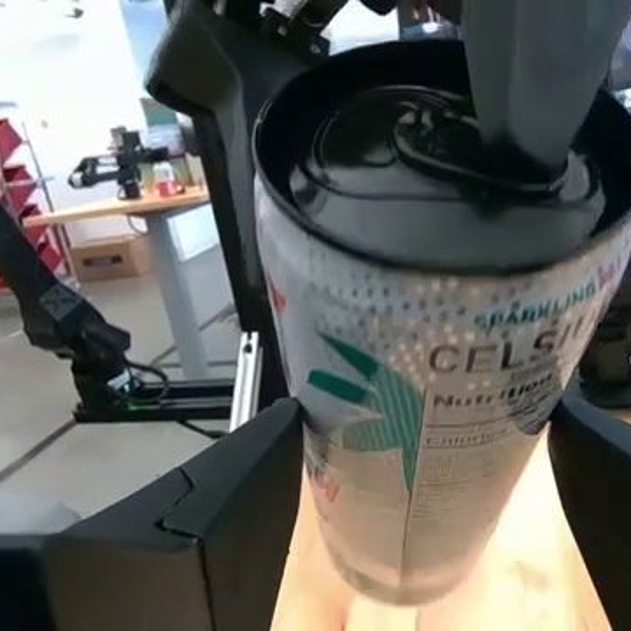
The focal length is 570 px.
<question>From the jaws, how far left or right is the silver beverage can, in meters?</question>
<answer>0.004 m left to line up with the silver beverage can.</answer>
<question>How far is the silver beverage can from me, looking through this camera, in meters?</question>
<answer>The camera is 0.071 m from the silver beverage can.</answer>
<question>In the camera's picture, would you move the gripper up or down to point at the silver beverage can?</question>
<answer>Shift up.</answer>
